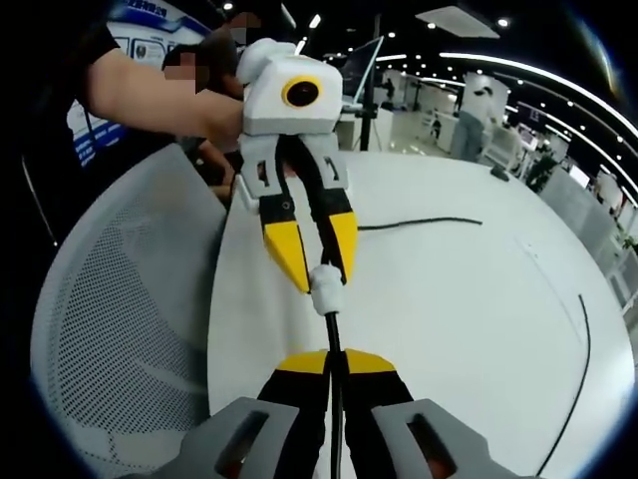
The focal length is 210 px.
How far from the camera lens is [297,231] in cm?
13.4

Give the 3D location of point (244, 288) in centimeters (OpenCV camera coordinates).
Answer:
(-9.8, 5.0, 23.5)

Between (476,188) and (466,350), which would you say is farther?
(476,188)

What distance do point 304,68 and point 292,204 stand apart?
0.330 ft

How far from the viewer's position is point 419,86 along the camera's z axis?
3.950m

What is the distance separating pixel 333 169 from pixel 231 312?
18.1 centimetres

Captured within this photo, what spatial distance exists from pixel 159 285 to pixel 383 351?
0.245 m

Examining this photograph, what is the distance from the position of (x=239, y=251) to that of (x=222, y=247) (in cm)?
3.1

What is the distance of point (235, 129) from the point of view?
0.179 m

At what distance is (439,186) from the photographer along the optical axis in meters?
0.469

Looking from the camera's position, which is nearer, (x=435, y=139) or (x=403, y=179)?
(x=403, y=179)

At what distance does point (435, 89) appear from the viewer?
3.775m

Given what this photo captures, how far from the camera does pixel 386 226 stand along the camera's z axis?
33.0cm

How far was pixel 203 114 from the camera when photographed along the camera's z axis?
0.171 meters

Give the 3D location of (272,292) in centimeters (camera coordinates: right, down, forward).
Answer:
(-6.2, 5.3, 23.4)

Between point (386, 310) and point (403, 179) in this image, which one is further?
point (403, 179)

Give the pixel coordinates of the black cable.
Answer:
(333, 335)

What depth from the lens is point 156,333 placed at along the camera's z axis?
5.67 inches
